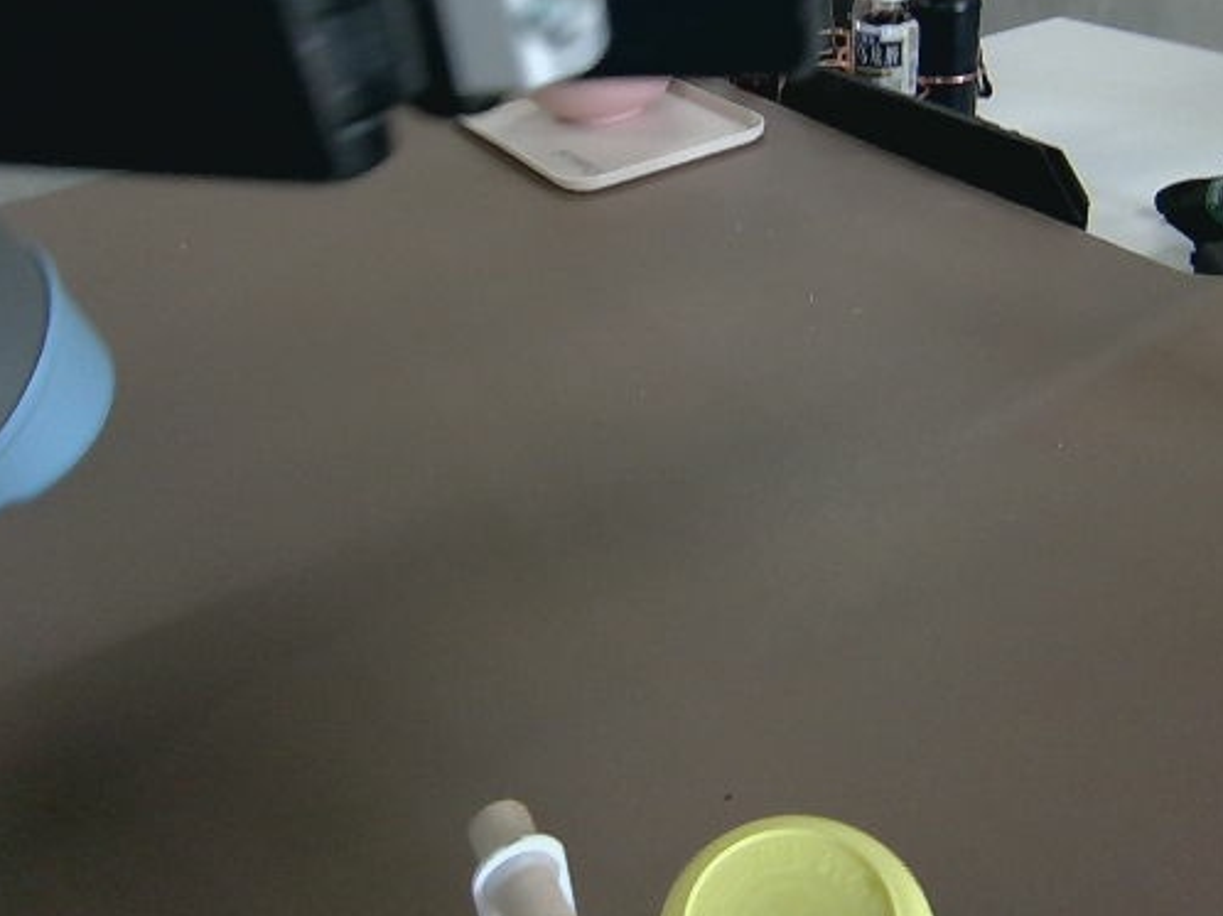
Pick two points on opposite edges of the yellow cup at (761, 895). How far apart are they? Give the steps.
Actual size ≈ 5.2 cm
Endpoints: (669, 895), (922, 895)
Size in pixels = 922 − 669 = 253 px
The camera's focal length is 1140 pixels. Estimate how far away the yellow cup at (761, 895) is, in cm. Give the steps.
Distance from the camera = focal length × actual size ÷ size in pixels = 1140 × 5.2 ÷ 253 = 23.4 cm
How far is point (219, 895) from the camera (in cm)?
43.0
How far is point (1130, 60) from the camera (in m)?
1.489
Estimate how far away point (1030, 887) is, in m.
0.401
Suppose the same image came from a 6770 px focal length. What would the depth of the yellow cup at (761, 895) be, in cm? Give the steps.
Distance from the camera = focal length × actual size ÷ size in pixels = 6770 × 5.2 ÷ 253 = 139.1 cm
